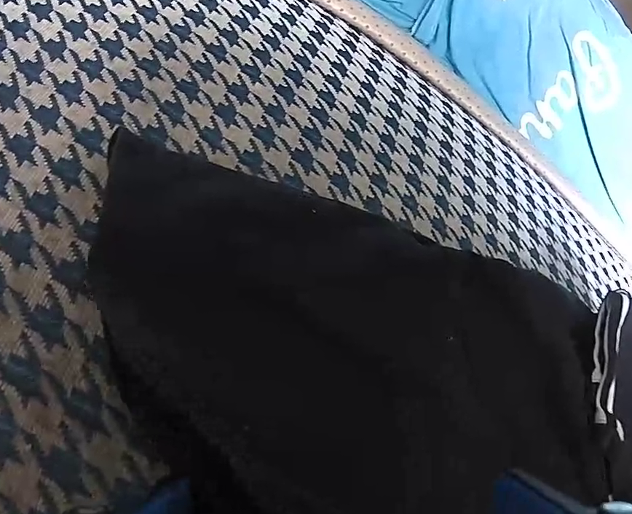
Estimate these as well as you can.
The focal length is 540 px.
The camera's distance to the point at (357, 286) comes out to 0.244 metres.
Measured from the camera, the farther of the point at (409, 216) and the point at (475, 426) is the point at (409, 216).
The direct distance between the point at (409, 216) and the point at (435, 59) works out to 0.201 metres.
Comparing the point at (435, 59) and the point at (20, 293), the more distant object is the point at (435, 59).
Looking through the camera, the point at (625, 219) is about 0.549 metres away.
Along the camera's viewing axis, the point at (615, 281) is 0.483 metres out.
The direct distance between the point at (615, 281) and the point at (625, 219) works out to 0.110 metres.
